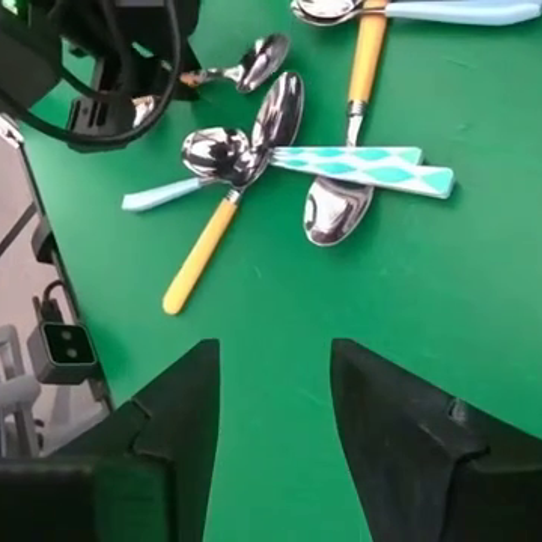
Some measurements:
**Question:** With columns numbered from the left edge, is the column shift that would bring the orange handle seen at (372, 23) to the centre positive or negative?
**Answer:** negative

**Question:** Would the orange handle seen at (372, 23) be on the left or right hand side of a person facing the camera head-on?
**Answer:** left

**Question:** Suppose you tipped the photo onto its side so its top edge faced right. Which of the teal-and-white diamond handle seen at (372, 166) or the orange handle seen at (372, 23) would sit nearer the left edge?
**Answer:** the teal-and-white diamond handle

**Question:** If the teal-and-white diamond handle seen at (372, 166) were shoved to the left across the picture, would it head toward the edge or the middle?
**Answer:** the middle

